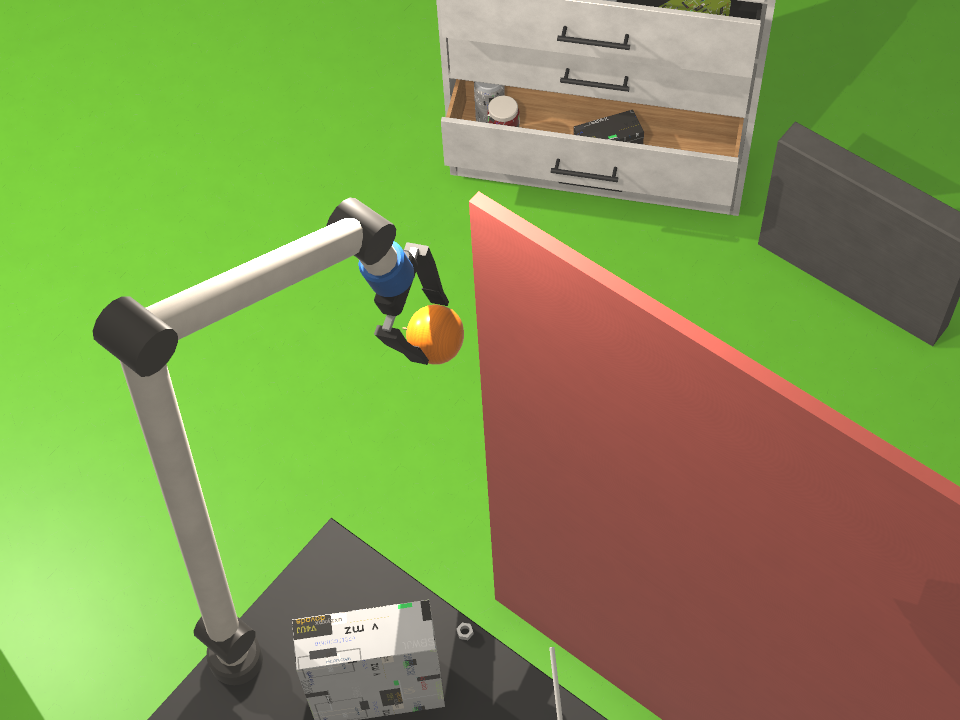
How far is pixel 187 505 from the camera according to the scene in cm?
173.5

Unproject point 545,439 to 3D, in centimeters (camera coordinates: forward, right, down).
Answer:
(245.7, 9.9, 12.0)

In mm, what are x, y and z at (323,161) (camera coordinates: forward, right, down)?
(3749, -360, -456)

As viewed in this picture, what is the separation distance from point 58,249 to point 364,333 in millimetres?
733

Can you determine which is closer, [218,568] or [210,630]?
[218,568]

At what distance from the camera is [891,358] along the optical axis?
3427 millimetres

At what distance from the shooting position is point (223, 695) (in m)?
2.11

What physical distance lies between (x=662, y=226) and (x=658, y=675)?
1.14 meters

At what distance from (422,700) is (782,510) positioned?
0.53 metres

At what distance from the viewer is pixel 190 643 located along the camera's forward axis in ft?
10.34

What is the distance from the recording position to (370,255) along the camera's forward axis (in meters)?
1.78

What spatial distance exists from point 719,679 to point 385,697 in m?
0.85

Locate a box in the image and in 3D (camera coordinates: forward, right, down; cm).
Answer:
[369, 662], at (192.3, -13.0, 35.7)

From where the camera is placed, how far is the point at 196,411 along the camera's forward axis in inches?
134.54

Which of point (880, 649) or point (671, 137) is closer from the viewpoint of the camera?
point (880, 649)

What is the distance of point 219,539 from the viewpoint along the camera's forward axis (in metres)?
3.26

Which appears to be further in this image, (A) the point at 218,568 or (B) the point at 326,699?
(B) the point at 326,699

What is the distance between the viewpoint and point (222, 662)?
209.1 cm
